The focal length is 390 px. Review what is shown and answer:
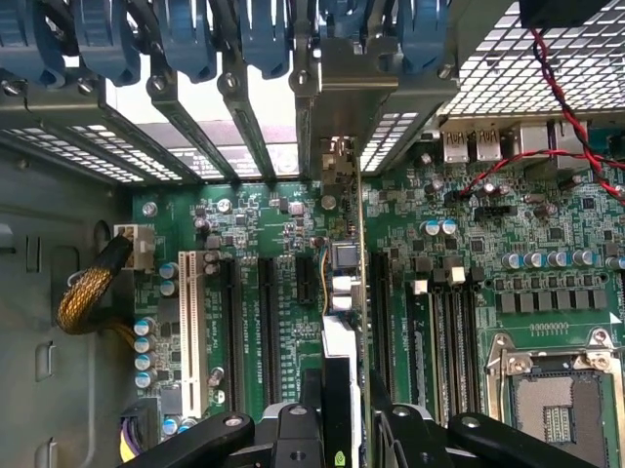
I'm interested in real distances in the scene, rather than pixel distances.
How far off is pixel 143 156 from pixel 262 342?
0.11 m

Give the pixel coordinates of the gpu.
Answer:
[341, 283]

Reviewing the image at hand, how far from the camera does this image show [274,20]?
3.72 inches

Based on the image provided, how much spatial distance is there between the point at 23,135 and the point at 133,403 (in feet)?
0.49

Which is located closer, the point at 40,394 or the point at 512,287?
the point at 40,394

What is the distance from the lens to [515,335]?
8.38 inches

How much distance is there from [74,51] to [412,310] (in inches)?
7.35

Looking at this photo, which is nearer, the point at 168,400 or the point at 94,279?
the point at 94,279

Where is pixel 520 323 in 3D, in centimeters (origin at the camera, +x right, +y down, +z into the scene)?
(11.7, 4.8, 21.3)

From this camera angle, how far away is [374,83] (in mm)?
107

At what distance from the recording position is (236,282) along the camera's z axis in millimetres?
211

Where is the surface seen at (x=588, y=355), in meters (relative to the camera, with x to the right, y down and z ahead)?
(0.153, 0.065, 0.211)

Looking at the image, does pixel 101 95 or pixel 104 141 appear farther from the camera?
pixel 104 141

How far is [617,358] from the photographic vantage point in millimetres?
212

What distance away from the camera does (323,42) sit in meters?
0.11

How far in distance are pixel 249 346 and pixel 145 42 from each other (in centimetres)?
15.6

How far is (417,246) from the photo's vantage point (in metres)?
0.21

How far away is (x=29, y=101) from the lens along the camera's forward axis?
0.349 feet
